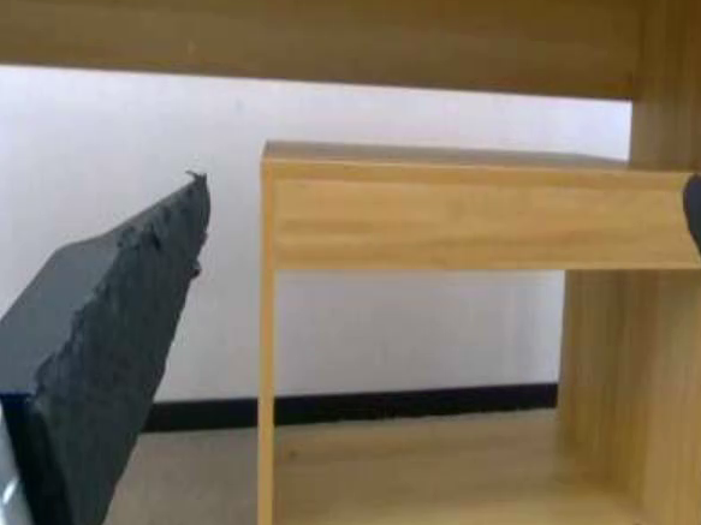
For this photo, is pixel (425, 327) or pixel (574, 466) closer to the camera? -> Pixel (574, 466).
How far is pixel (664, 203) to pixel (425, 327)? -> 27 inches.
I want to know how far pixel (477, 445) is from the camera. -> 39 inches.
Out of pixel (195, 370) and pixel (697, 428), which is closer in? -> Pixel (697, 428).
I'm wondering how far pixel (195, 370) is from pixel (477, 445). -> 24 inches.
